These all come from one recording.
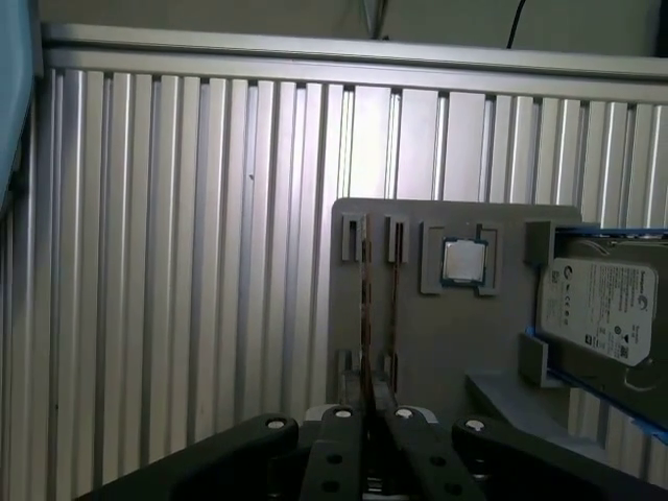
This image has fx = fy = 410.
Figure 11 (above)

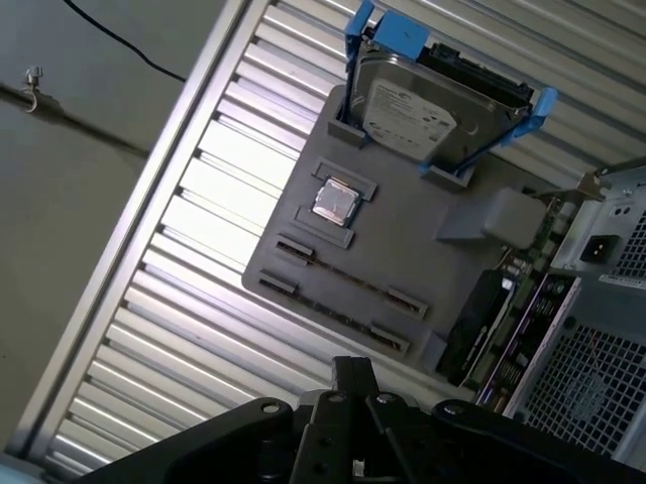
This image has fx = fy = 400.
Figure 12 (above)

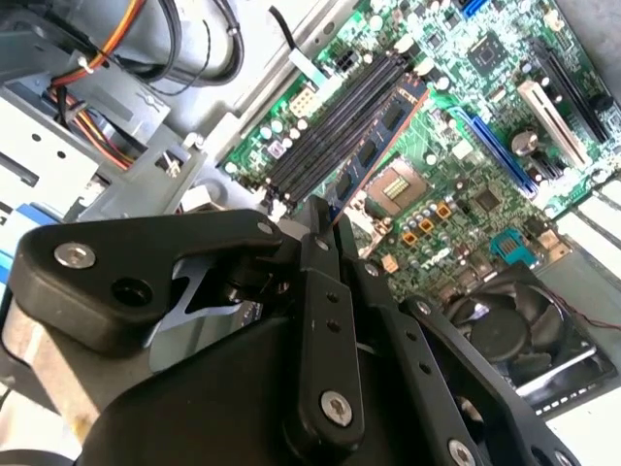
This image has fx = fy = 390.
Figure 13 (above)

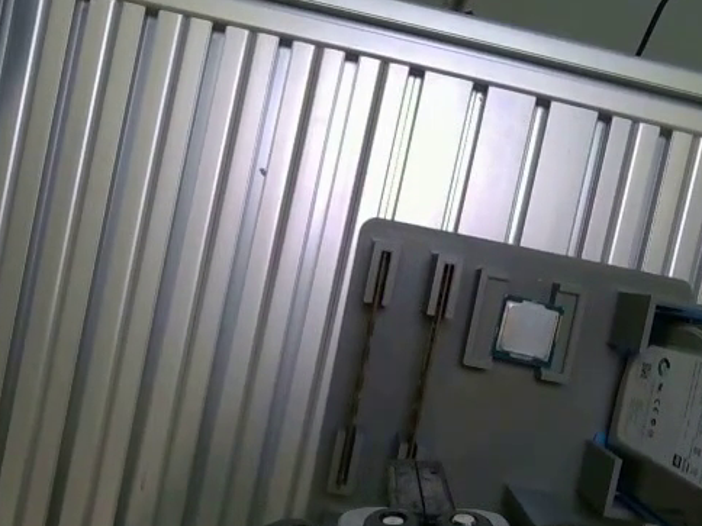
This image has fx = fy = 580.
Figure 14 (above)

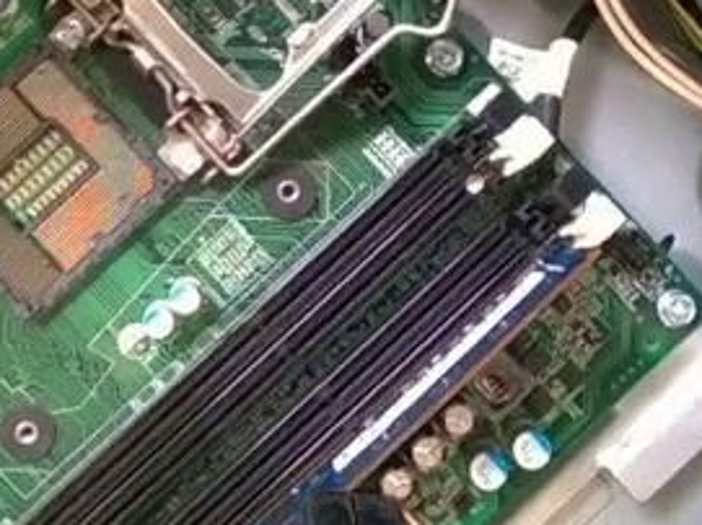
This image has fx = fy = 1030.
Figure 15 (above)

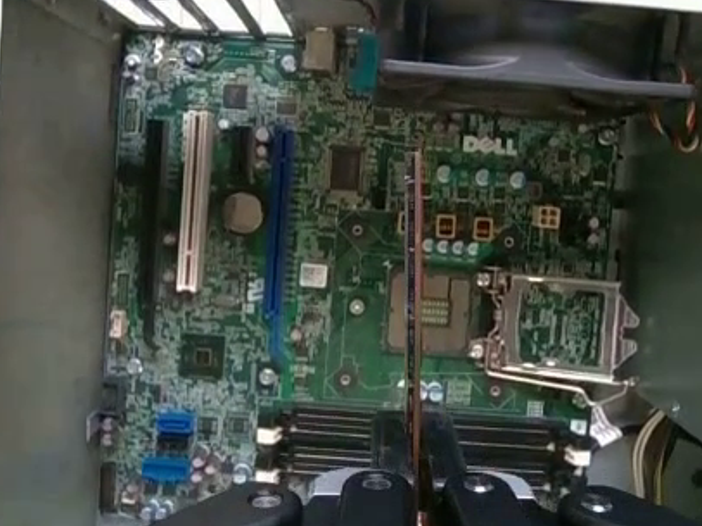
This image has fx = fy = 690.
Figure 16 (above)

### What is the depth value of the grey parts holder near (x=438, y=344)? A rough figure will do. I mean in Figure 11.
34 cm or so.

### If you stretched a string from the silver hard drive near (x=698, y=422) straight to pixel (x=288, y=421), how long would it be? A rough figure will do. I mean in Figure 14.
It's about 22 cm.

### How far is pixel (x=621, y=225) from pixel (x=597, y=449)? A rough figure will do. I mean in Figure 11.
approx 21 cm

